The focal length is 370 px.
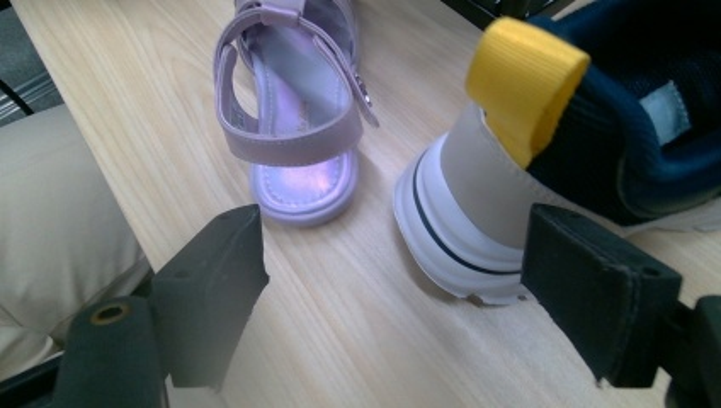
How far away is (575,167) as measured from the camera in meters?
0.099

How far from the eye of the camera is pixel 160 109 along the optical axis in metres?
0.223

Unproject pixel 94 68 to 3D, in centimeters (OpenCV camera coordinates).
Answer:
(-17.6, -9.0, 24.3)

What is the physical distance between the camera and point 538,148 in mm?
98

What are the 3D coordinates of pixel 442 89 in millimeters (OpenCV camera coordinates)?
(49, -67, 214)

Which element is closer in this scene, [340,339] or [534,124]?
[534,124]

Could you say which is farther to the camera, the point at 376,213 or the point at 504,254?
the point at 376,213

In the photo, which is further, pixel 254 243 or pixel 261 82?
pixel 261 82

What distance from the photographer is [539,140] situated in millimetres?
96

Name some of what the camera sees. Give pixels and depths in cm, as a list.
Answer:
- navy sneaker (545,160): 10.1 cm
- purple sandal (293,109): 19.9 cm

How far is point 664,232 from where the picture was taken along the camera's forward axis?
16.9 centimetres

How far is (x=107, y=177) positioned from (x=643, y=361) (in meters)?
0.241

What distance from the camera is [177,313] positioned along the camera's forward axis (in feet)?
0.221

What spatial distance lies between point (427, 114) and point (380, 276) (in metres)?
0.096

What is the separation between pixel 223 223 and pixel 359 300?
0.093 m

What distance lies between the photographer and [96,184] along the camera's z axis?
0.314m

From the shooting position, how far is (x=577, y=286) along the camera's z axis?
7.7 cm

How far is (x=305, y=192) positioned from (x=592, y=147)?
11.8 centimetres
